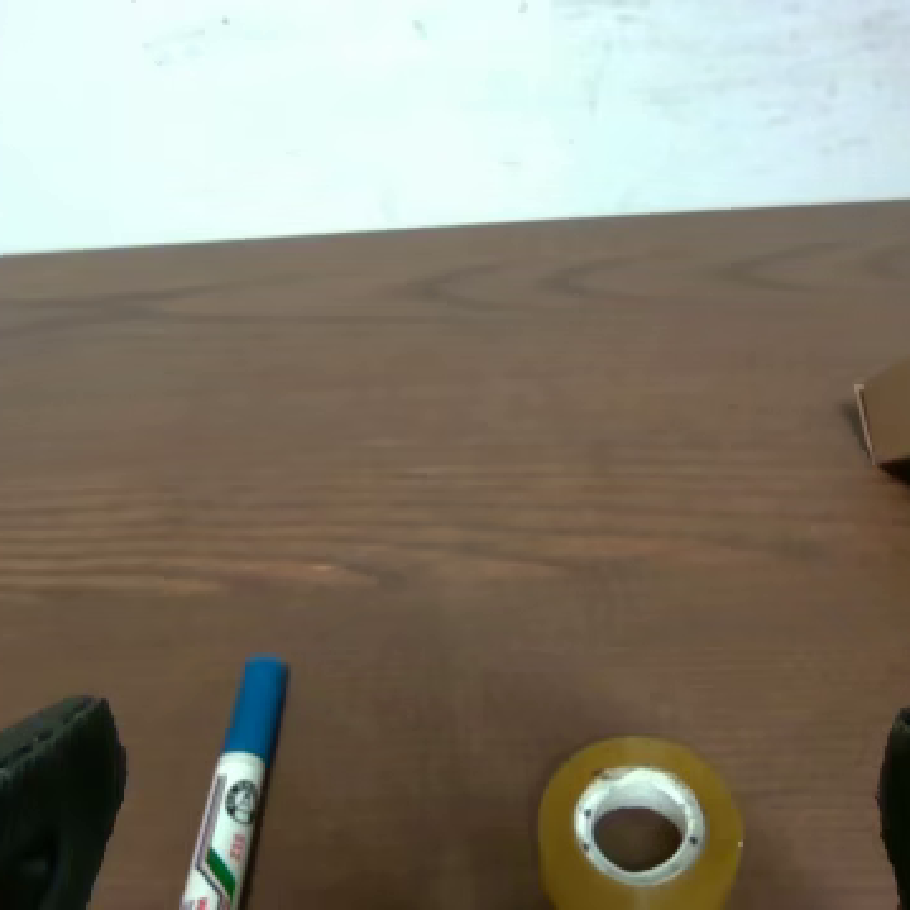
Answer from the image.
### Suppose another picture is butted against this photo's left edge. Is the tape nearer that shared border than the opposite edge?
1: yes
2: no
2

### From the viewpoint of someone looking back toward the camera, is the tape on their left or right?
1: left
2: right
1

